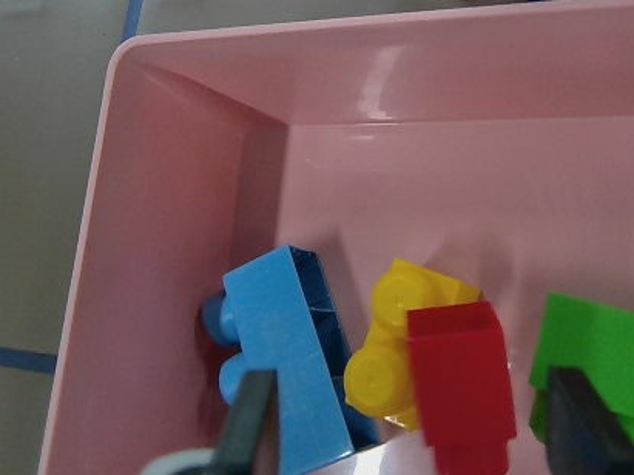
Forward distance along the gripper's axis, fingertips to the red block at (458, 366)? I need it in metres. 0.070
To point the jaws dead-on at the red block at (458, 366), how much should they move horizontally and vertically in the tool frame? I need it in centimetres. 2.1 right, 2.1 down
